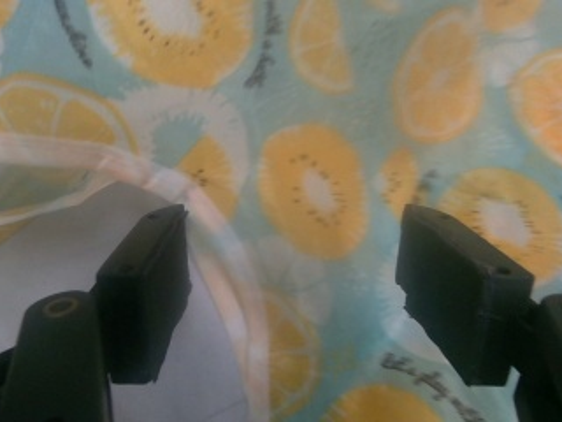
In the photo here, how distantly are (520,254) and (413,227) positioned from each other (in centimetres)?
8.2

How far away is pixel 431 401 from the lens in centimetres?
13.6

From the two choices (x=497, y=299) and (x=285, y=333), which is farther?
(x=285, y=333)

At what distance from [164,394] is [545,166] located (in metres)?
0.17

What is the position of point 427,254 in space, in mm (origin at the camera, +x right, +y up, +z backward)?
(34, -10, -90)

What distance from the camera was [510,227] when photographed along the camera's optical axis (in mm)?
154

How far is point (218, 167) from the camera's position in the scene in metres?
0.14

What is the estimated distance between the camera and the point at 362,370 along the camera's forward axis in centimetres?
14.0

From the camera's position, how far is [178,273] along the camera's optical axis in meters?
0.09

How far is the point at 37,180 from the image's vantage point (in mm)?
129

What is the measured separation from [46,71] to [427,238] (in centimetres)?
14.0

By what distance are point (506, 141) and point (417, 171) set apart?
4.2 cm

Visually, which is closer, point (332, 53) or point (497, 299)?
point (497, 299)

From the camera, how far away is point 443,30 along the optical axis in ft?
0.51

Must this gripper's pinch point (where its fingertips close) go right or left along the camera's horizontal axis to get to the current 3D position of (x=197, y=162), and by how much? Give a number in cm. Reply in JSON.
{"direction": "left", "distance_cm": 3.3}

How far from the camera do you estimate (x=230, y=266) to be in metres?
0.14

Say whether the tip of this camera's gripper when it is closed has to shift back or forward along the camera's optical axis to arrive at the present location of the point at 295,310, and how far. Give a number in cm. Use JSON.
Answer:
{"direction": "forward", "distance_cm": 2.9}

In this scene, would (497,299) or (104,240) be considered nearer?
(497,299)

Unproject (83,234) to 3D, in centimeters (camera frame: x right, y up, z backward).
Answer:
(-7.4, -0.9, -13.8)

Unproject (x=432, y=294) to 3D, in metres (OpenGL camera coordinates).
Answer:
(0.034, -0.019, -0.087)

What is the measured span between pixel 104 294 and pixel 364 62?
12.1cm

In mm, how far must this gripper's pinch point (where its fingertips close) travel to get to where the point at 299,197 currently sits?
29

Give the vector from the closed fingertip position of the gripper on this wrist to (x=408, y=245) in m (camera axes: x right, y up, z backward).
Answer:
(0.030, -0.002, 0.014)

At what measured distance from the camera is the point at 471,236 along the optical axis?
86 mm

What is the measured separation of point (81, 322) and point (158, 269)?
1.9 cm
